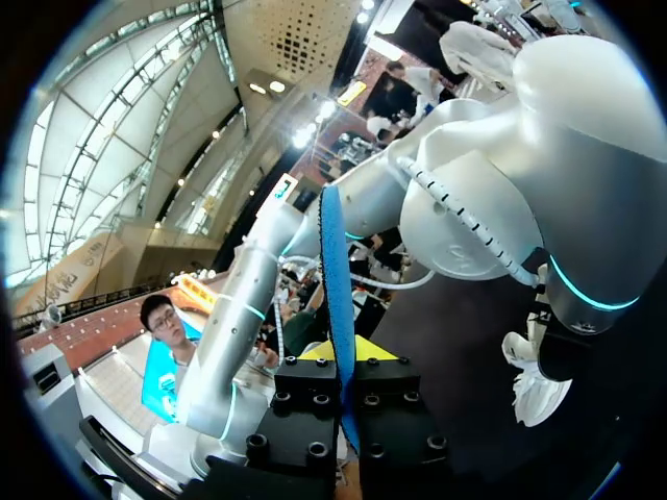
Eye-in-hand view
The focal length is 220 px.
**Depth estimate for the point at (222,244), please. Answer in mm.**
6661 millimetres

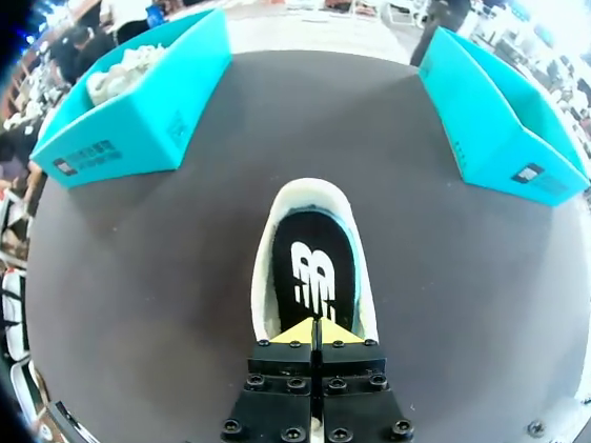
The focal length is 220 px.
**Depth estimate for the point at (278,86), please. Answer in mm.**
328 millimetres

